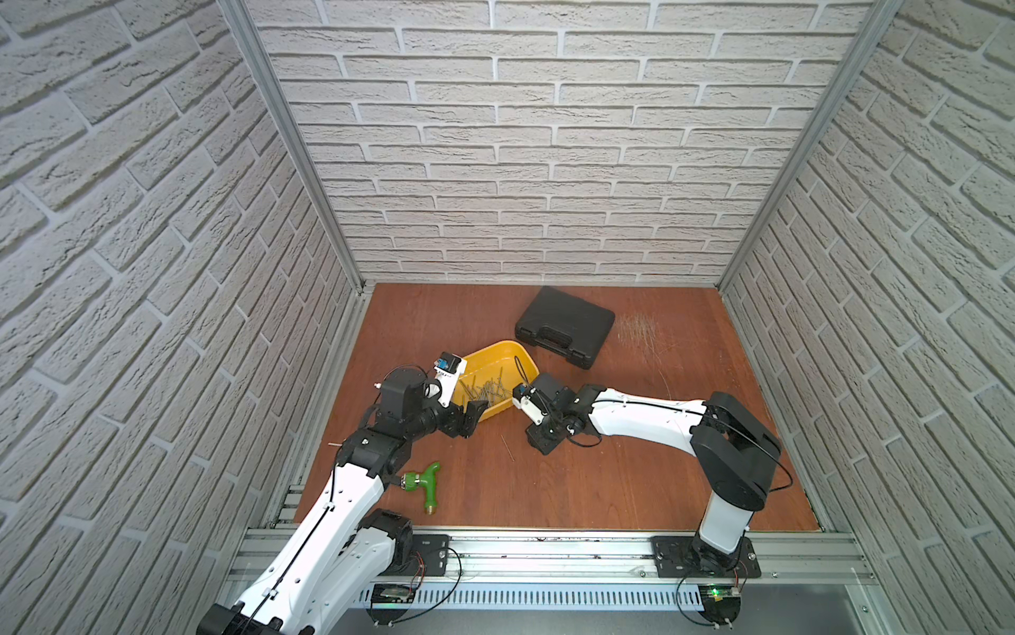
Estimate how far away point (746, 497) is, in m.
0.47
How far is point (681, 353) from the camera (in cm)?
107.1
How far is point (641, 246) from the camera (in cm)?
116.2
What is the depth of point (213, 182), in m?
0.67
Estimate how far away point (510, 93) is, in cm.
83.5
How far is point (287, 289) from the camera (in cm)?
89.0
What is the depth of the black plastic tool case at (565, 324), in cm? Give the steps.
Endpoints: (527, 305), (603, 343)
Physical size ≈ 24.1 cm
Size in pixels = sqrt((603 - 527)^2 + (343 - 305)^2) = 85 px
Focal length ≈ 380 px
Depth = focal length * physical size / size in pixels = 380 * 24.1 / 85 = 107.7 cm
